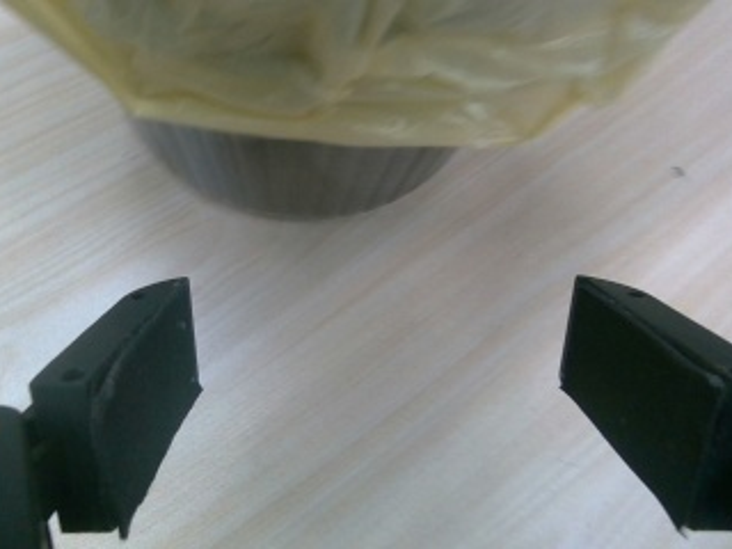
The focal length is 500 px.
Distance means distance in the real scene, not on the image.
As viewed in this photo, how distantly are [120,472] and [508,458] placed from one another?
17.0 cm

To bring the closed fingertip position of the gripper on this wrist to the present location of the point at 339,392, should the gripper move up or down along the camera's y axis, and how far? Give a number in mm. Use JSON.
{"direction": "down", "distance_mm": 40}

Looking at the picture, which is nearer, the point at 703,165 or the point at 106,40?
the point at 106,40

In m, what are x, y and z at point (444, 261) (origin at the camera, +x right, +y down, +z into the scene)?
(0.034, -0.006, 0.222)

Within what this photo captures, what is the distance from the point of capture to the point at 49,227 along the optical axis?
19.4cm

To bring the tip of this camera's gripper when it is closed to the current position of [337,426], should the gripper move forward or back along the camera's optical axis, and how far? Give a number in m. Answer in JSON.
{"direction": "forward", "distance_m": 0.080}

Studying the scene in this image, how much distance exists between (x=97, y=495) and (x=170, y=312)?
0.031 m

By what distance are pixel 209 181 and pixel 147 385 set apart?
0.442 ft

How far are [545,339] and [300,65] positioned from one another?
0.541 feet

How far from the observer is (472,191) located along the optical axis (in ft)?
0.768

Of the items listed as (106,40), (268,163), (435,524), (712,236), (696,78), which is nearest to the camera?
(106,40)

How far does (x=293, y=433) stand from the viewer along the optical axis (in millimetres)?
191

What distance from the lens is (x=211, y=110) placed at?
0.369 ft

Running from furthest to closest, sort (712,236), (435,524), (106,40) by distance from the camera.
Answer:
(712,236) → (435,524) → (106,40)

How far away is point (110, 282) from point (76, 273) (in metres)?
0.014

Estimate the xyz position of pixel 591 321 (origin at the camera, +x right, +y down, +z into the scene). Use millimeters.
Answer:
(41, 8, 93)

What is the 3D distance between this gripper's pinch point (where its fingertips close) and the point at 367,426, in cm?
9.8

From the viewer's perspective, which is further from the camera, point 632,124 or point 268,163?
point 632,124

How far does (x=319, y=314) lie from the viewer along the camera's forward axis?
0.205 m

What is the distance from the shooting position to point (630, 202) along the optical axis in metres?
0.248

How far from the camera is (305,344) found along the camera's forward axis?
0.201m

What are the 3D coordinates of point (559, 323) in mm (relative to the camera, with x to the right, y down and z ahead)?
(84, 22, 223)

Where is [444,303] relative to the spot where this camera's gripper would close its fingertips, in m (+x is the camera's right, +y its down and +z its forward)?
(0.032, 0.005, 0.102)

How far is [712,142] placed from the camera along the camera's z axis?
0.878ft

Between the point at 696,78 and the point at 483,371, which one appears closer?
the point at 483,371

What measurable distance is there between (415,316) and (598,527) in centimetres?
10.9

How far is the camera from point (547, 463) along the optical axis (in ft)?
0.675
